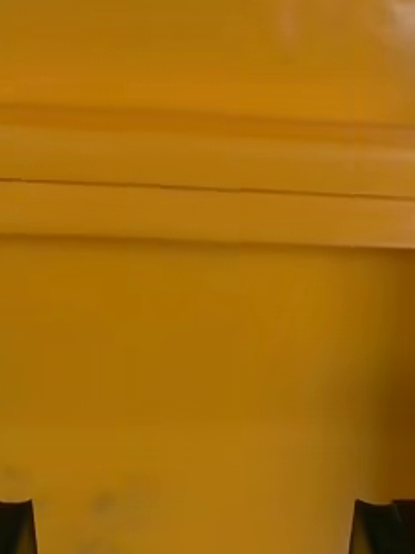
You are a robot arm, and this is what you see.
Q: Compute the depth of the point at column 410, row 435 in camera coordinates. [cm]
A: 29.9 centimetres
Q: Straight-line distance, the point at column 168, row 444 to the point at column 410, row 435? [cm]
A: 9.9 centimetres
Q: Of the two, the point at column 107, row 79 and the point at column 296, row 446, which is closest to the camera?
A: the point at column 107, row 79
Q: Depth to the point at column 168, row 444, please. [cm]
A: 28.6 centimetres
